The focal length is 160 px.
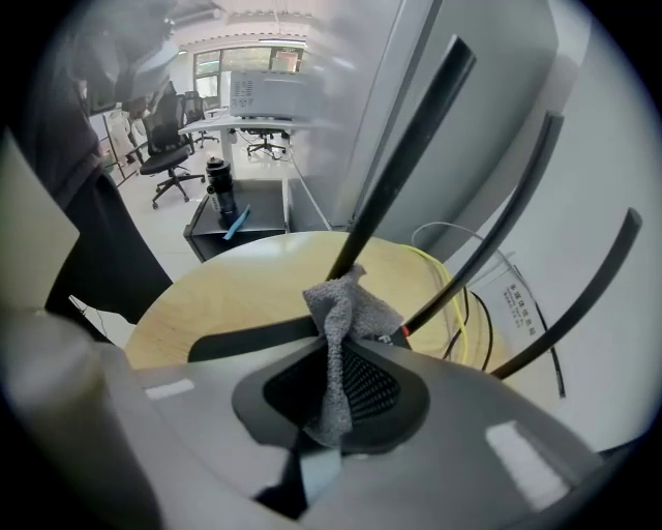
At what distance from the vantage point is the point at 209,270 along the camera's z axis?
16.4 cm

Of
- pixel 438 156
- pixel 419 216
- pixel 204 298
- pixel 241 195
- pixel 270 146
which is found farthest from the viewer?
pixel 270 146

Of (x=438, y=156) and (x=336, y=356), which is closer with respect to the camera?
(x=336, y=356)

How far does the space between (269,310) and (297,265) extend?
0.219 feet

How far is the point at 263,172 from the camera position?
1.839 m

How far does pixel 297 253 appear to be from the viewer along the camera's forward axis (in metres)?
0.211

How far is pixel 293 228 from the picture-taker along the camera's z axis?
2.160ft

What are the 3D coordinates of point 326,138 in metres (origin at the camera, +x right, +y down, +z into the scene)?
(-0.013, -0.243, 0.262)

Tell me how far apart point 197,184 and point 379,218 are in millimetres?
2266

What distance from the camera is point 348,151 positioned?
0.208m

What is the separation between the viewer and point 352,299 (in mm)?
112

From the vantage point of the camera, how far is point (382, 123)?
0.552ft

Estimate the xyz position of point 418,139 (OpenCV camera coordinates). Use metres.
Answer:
(0.034, -0.049, 0.048)

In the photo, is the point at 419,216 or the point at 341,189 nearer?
the point at 341,189

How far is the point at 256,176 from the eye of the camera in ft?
5.774

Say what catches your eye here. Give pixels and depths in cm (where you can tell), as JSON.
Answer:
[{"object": "grey cloth", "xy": [333, 363], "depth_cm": 9.4}, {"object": "black router", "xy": [368, 385]}]

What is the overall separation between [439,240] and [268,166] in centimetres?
233.3

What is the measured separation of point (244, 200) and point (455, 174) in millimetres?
753
